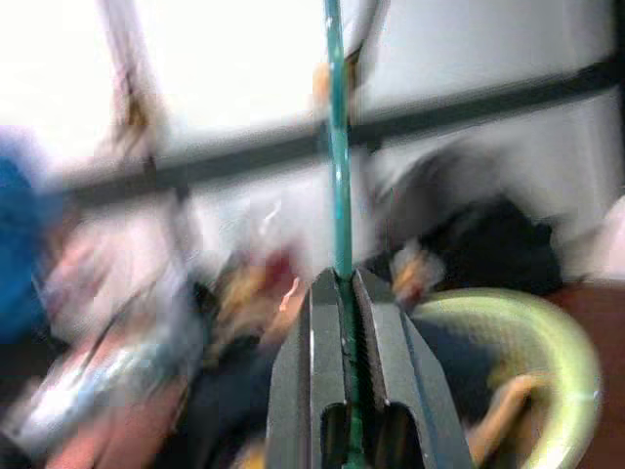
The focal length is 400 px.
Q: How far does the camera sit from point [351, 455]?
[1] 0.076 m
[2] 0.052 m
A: [1] 0.076 m
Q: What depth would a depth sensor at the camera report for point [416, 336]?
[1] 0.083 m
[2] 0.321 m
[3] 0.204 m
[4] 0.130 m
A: [1] 0.083 m
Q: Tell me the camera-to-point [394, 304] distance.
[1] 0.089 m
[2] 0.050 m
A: [1] 0.089 m
